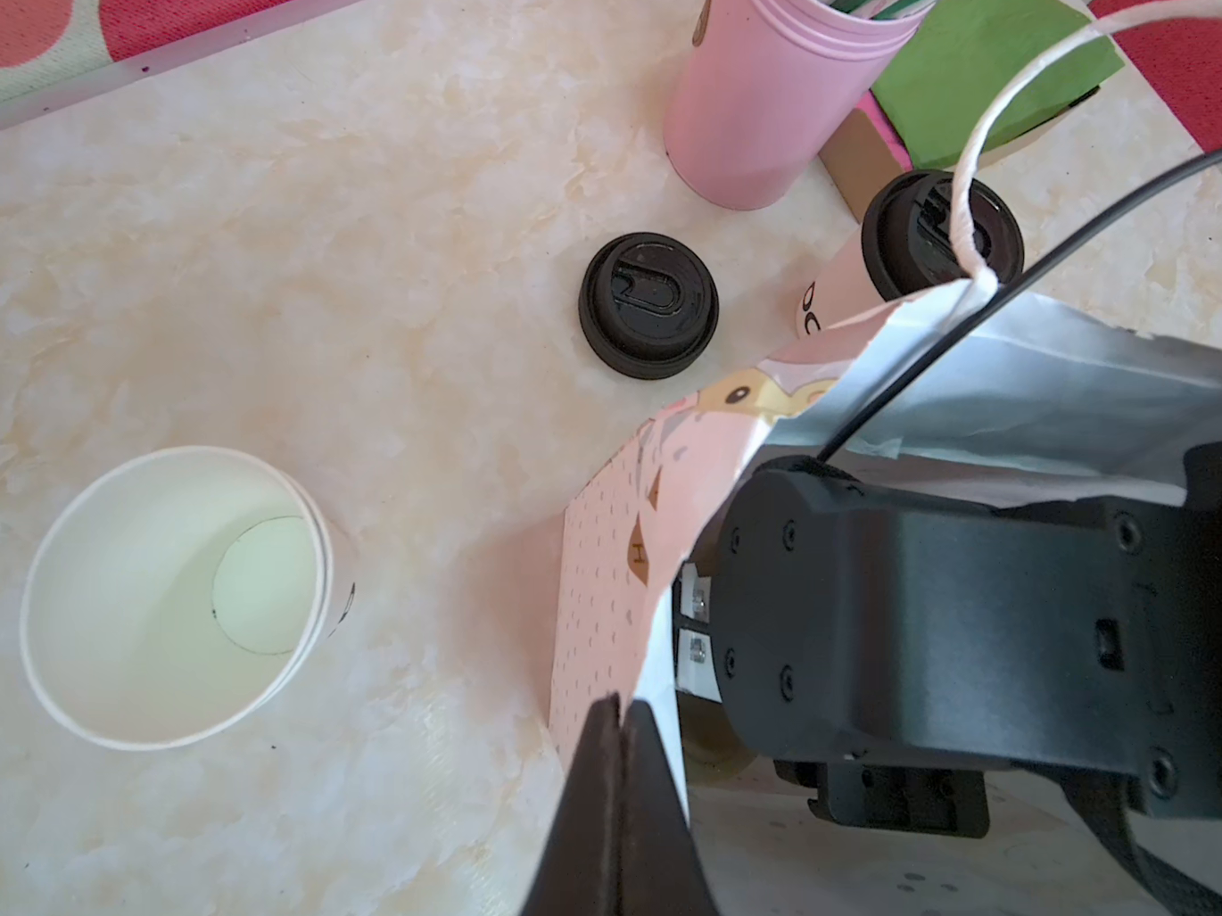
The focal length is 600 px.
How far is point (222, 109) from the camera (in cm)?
37.4
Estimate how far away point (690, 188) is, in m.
0.427
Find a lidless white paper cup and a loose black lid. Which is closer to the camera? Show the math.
Lidless white paper cup: at (174, 594), depth ≈ 25.7 cm
Loose black lid: at (648, 306), depth ≈ 36.7 cm
Depths: 25.7 < 36.7
Closer to the camera: lidless white paper cup
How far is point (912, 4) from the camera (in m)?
0.274
